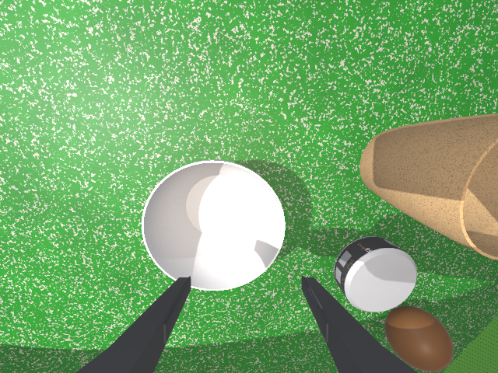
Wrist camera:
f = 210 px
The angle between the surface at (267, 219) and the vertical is 25 degrees.
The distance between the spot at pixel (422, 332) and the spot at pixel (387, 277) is 7.7 cm.
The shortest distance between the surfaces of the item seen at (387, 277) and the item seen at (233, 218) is 10.1 cm.
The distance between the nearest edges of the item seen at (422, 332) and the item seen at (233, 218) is 20.0 cm.
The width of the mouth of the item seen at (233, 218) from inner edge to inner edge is 11.4 cm.
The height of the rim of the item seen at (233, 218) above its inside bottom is 5.7 cm.
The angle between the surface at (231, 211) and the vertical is 90 degrees.
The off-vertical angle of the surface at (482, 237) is 1 degree.
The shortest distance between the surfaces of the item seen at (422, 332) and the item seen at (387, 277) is 2.4 cm.
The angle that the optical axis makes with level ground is 75 degrees.
